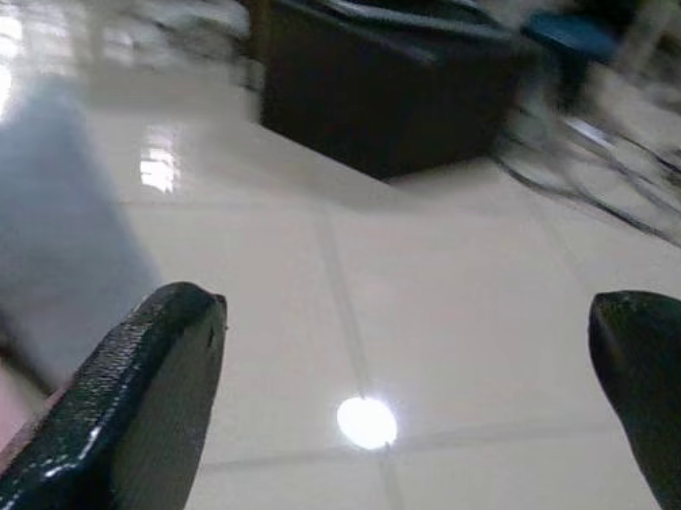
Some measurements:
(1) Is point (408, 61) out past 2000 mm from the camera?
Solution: no
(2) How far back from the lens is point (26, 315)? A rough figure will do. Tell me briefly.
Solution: Seen from the camera, point (26, 315) lies at a depth of 59 cm.
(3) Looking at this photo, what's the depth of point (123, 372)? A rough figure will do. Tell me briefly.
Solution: Along the camera's viewing axis, point (123, 372) is 7 cm out.
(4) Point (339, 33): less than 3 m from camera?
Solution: yes
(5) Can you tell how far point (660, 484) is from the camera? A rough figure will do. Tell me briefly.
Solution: From where the picture was taken, point (660, 484) is about 8 cm away.
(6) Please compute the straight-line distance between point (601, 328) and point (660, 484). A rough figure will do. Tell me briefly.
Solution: distance from point (601, 328) to point (660, 484) is roughly 3 cm
